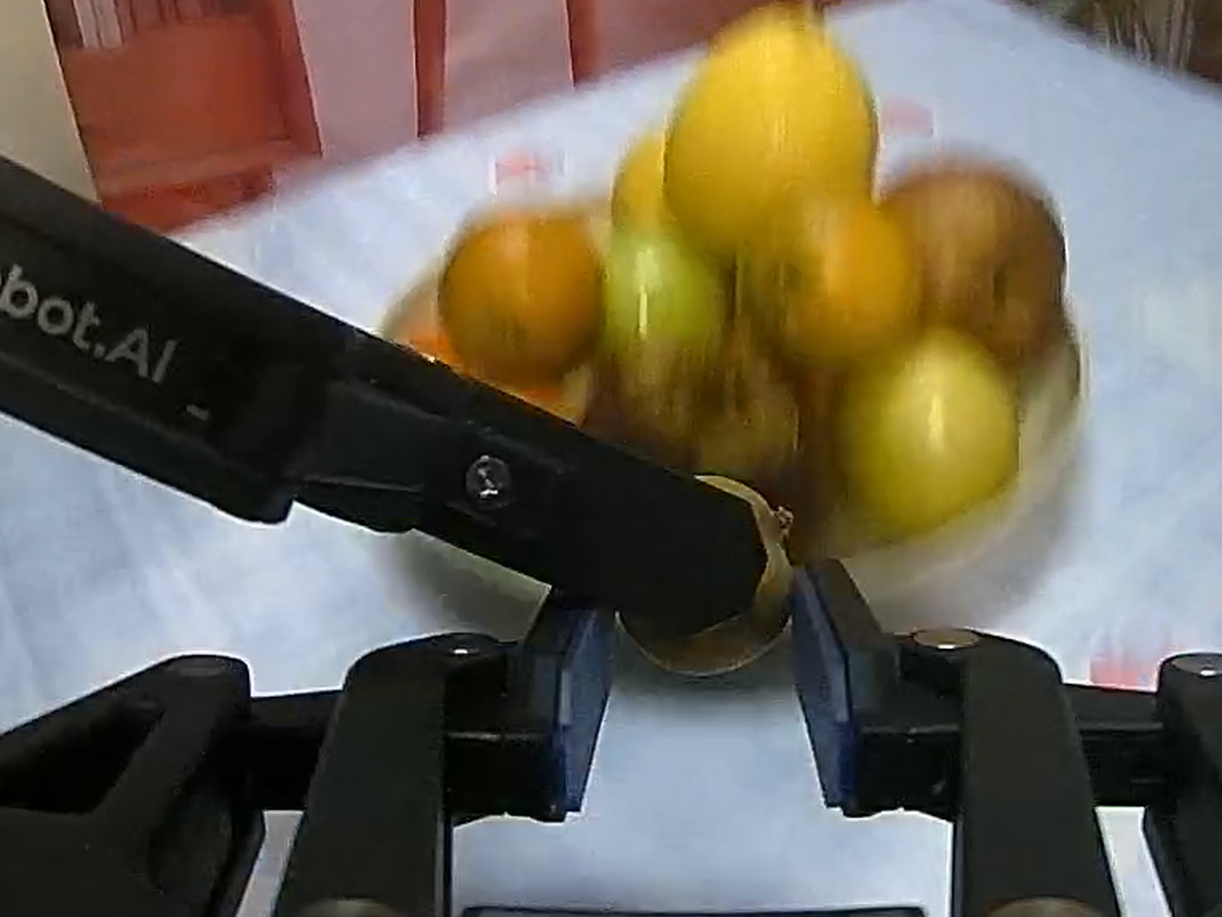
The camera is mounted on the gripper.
Q: If you stuck a marker halfway between the lemon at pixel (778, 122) and the small orange at pixel (521, 288), which side of the marker would the lemon be on, right or left?
A: right
Q: Splitting the image with a vertical line between the small orange at pixel (521, 288) and the lemon, is the lemon in the right or left part?
A: right
